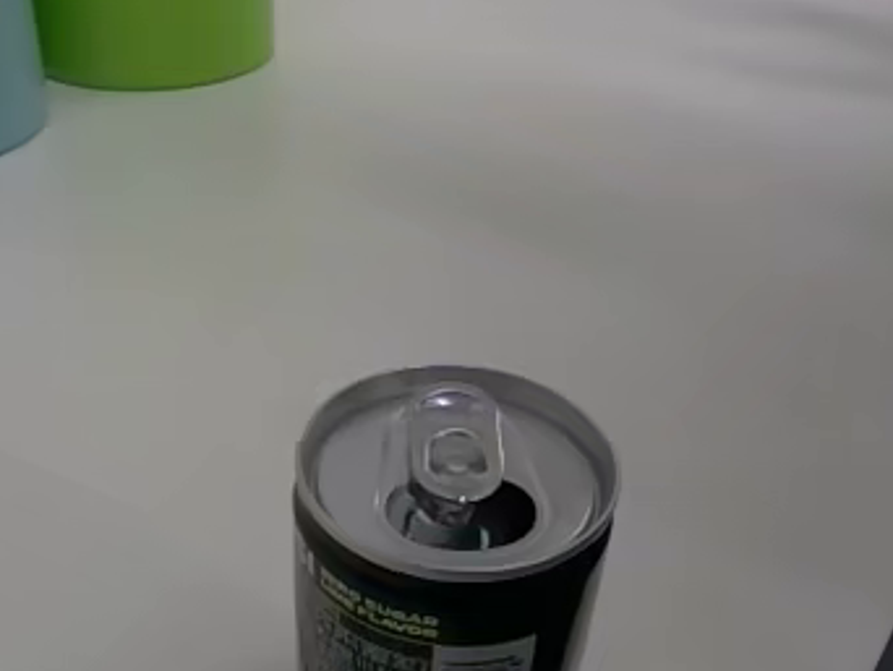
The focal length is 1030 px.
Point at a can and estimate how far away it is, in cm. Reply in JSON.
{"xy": [447, 565], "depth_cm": 15.0}
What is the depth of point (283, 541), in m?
0.292
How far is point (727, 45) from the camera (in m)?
0.691
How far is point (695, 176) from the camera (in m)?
0.514
